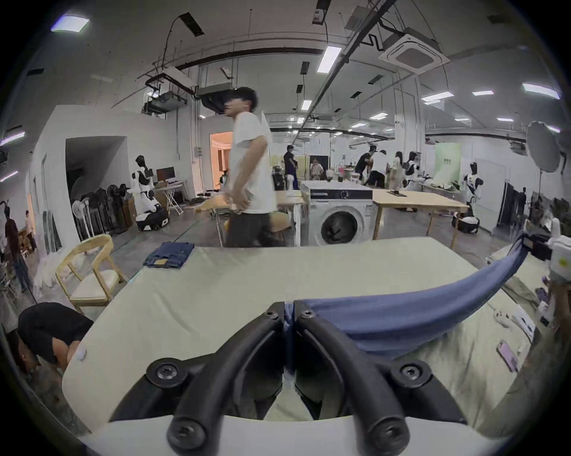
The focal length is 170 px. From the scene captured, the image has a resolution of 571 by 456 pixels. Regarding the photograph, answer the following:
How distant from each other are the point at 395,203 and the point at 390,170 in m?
3.34

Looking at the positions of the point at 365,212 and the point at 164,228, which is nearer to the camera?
the point at 365,212

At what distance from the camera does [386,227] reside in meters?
2.84

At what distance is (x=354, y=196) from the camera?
1.33m

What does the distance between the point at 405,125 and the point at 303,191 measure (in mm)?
6259

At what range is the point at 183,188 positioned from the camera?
4.90m

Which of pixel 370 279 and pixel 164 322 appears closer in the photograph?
pixel 164 322

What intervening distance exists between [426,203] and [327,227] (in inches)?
45.18

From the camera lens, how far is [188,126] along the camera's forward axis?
439.4 centimetres

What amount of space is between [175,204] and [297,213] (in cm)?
395.1

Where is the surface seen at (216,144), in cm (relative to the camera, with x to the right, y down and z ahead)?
(-266.6, -326.1, 571.6)

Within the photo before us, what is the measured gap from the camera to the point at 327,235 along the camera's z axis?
151.3cm

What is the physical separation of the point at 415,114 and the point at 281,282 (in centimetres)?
759.6

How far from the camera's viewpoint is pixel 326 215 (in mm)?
1403

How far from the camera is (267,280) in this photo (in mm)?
706

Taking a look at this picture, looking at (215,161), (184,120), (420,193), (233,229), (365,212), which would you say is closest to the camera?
(233,229)

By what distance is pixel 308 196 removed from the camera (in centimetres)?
134.8

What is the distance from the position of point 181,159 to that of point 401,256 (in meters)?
6.30

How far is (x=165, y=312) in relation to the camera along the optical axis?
0.47 m

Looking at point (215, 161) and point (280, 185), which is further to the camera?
point (215, 161)

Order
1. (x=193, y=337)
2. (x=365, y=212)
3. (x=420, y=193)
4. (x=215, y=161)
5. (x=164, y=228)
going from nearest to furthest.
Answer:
(x=193, y=337), (x=365, y=212), (x=420, y=193), (x=164, y=228), (x=215, y=161)

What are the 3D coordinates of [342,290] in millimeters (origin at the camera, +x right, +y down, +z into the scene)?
(228, 249, 630)

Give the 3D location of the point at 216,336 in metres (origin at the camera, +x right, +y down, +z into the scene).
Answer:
(-0.209, 0.330, 0.420)
